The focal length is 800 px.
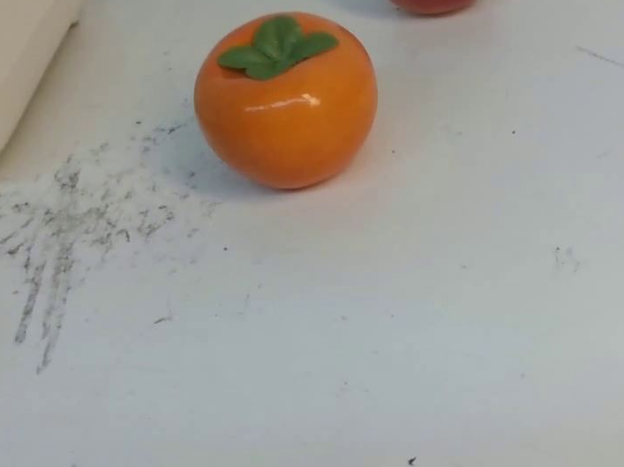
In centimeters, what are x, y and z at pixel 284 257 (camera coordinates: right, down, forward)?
(-1.1, 1.0, 34.5)

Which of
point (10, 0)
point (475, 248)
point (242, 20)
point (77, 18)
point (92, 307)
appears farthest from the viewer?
point (77, 18)

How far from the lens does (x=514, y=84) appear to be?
0.408 meters

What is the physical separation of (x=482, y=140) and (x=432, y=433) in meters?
0.168

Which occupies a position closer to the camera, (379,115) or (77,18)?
(379,115)

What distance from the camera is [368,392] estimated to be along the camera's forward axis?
0.278 meters

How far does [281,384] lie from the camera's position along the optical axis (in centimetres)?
29.1

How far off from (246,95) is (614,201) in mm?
161

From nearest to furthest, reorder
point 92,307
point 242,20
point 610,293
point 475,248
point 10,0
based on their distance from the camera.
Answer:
point 610,293 → point 475,248 → point 92,307 → point 10,0 → point 242,20

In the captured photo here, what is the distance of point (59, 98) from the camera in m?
0.503

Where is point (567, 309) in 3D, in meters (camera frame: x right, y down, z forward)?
(0.094, 0.028, 0.284)

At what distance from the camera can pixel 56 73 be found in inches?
20.85

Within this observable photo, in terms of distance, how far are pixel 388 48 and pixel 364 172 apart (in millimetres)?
118

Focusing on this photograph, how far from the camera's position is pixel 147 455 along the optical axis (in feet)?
0.924

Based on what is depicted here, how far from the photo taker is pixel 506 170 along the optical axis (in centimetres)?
35.6

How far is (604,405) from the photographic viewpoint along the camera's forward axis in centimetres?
25.0

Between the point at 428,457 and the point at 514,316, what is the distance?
0.067 m

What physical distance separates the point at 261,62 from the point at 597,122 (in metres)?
0.157

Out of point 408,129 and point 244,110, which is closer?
point 244,110

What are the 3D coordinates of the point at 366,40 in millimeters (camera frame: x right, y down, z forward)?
(33, -115, 481)

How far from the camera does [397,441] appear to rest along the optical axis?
25.9 cm

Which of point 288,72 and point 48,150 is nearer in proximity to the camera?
point 288,72

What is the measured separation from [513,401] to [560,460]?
0.090ft
